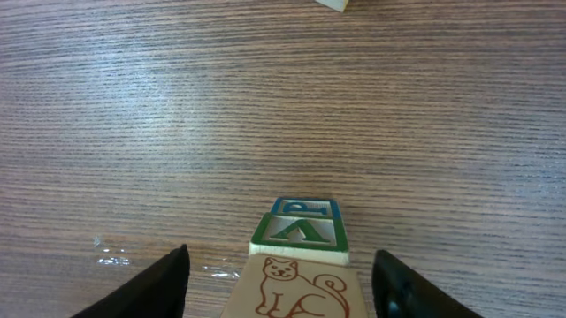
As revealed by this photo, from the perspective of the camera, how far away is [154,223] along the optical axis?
15.4cm

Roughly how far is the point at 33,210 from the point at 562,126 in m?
0.270

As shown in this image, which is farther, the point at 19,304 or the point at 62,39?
the point at 19,304

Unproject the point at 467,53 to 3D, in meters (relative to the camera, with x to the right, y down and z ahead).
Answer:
(0.081, -0.046, 0.124)

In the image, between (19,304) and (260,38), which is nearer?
(260,38)

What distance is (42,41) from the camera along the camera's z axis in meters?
0.149

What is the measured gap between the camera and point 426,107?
0.422 ft

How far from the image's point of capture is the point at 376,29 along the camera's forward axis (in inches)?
5.01

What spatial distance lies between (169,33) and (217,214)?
0.093m

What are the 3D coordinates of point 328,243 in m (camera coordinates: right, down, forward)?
(0.015, 0.027, 0.090)

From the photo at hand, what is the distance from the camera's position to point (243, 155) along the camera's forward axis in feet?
0.467

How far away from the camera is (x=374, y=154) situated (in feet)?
0.440

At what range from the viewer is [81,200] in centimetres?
15.8

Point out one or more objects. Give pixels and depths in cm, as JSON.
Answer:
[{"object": "tower", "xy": [300, 238], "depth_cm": 9.5}]

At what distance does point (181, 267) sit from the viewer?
88 mm

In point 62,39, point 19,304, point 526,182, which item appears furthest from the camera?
point 19,304

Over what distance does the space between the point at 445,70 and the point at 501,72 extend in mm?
23

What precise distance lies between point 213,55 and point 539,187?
161 mm
